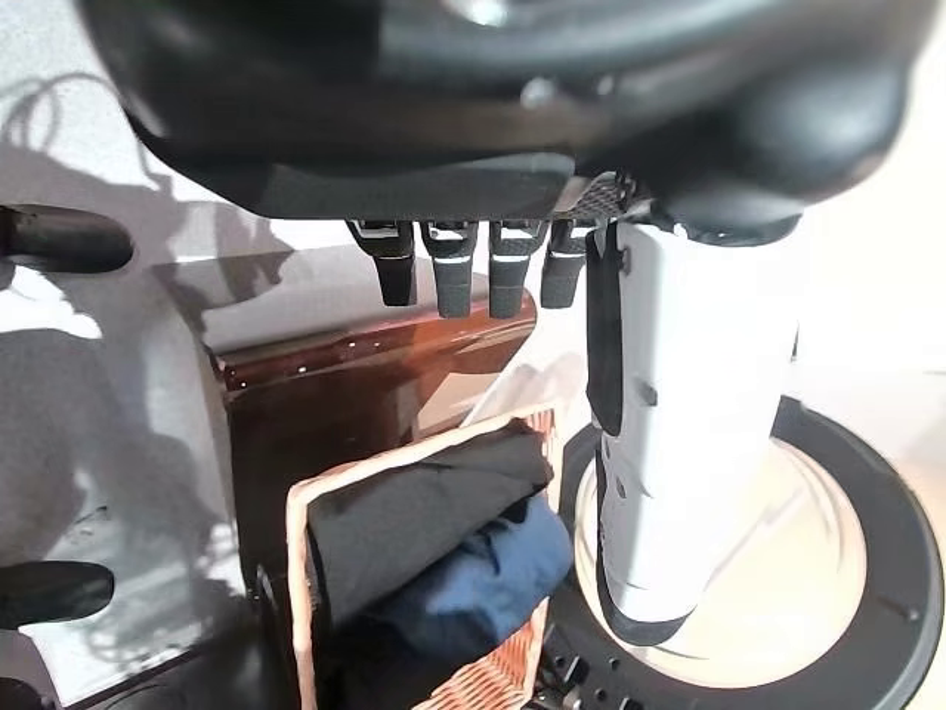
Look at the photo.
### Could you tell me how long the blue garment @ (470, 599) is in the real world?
Roughly 16.1 cm

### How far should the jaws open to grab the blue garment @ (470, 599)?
Roughly 7.7 cm

